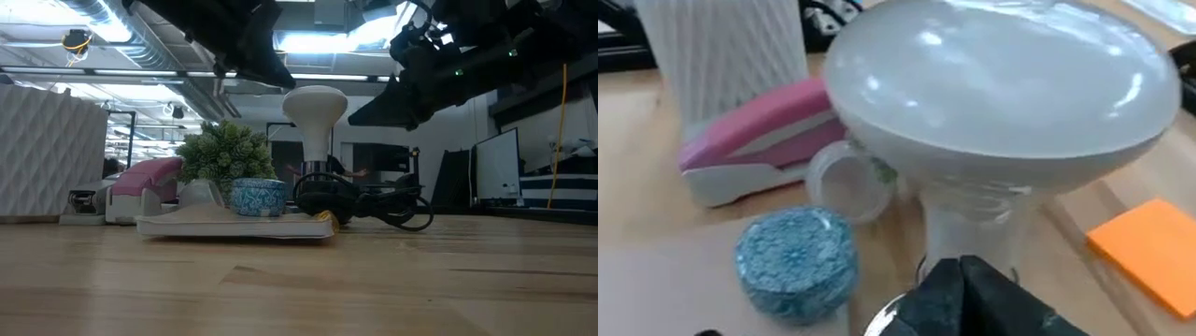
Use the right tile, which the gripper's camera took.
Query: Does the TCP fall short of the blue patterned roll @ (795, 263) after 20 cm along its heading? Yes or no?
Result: no
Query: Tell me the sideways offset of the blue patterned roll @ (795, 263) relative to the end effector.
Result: left by 7.2 cm
